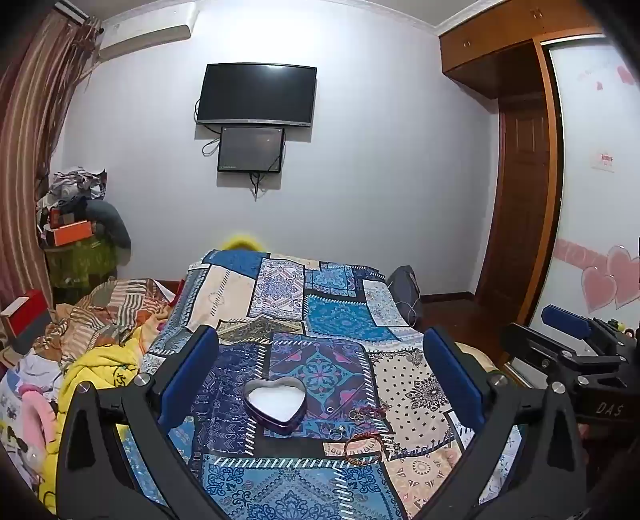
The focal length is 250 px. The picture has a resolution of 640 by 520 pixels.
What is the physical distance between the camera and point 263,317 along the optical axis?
2.140 ft

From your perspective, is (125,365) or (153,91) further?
(153,91)

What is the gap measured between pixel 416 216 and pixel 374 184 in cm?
43.0

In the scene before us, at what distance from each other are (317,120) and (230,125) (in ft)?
1.837

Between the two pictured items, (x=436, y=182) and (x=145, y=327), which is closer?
(x=145, y=327)

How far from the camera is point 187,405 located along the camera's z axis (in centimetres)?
7.4

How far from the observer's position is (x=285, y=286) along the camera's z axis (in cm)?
84.9

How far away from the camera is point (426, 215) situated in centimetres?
179.7

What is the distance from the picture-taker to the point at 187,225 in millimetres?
1463

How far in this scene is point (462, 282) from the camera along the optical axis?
210.4 cm

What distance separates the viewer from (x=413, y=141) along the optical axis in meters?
1.594

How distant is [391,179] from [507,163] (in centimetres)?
119.0

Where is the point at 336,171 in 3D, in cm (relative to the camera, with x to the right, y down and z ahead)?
(10.3, -57.2, 156.5)

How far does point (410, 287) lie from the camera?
1681mm

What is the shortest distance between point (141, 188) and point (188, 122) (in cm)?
55.0

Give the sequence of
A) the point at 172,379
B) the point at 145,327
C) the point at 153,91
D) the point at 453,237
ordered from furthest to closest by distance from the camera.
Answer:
the point at 453,237, the point at 153,91, the point at 145,327, the point at 172,379

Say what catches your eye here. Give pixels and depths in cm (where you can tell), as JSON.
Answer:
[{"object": "red cord", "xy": [366, 412]}, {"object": "brown beaded bracelet", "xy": [364, 448]}, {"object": "wardrobe", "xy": [520, 200], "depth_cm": 149.4}, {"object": "heart-shaped purple tin", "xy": [275, 404], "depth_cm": 31.9}, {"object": "patchwork bedspread", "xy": [344, 320], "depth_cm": 75.5}]

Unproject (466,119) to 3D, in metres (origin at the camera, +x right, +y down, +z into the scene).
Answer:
(1.263, -1.201, 1.615)
